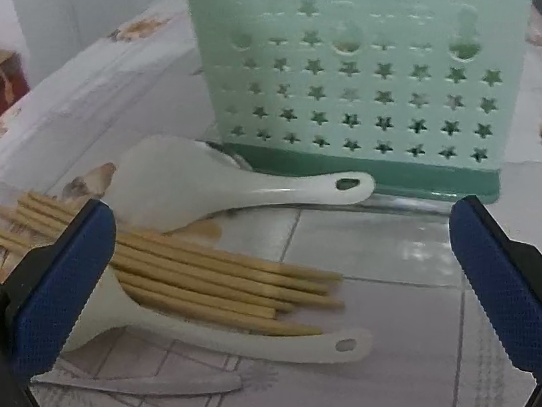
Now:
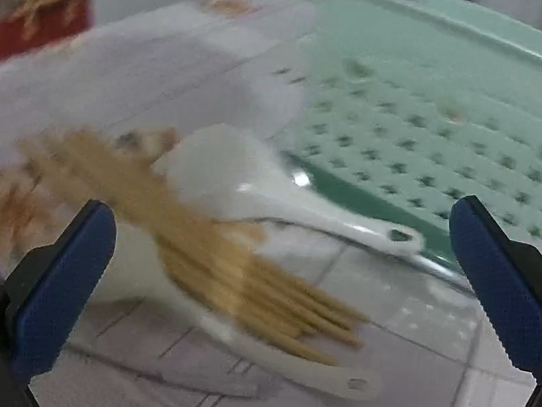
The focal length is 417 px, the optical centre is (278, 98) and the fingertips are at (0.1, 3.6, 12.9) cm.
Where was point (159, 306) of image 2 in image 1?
[139, 329]
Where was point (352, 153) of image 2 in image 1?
[273, 120]
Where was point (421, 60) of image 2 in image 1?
[297, 4]
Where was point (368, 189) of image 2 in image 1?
[301, 149]
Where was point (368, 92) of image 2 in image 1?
[259, 56]
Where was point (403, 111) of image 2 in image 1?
[301, 61]
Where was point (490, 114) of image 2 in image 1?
[385, 30]
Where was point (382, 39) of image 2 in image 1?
[252, 1]
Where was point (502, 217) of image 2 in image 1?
[444, 129]
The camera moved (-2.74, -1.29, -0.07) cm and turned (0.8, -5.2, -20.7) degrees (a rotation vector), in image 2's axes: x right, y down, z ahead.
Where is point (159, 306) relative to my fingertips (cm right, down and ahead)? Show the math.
In image 1: (139, 329)
Lens distortion: too large to triangulate
Depth: about 16.1 cm
Right of the camera: about -5.2 cm
Down from the camera: about 9.1 cm
Offset = (right, down, depth) - fingertips = (-5.2, 9.1, 16.1) - (0.1, 3.6, 12.9) = (-5.3, 5.5, 3.2) cm
Between the fingers? no
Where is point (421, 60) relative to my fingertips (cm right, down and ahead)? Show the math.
In image 1: (297, 4)
Lens distortion: too large to triangulate
Depth: about 16.8 cm
Right of the camera: about 6.1 cm
Down from the camera: about -1.6 cm
Offset = (right, down, depth) - fingertips = (6.1, -1.6, 16.8) - (0.1, 3.6, 12.9) = (6.0, -5.2, 3.9) cm
Between the fingers? no
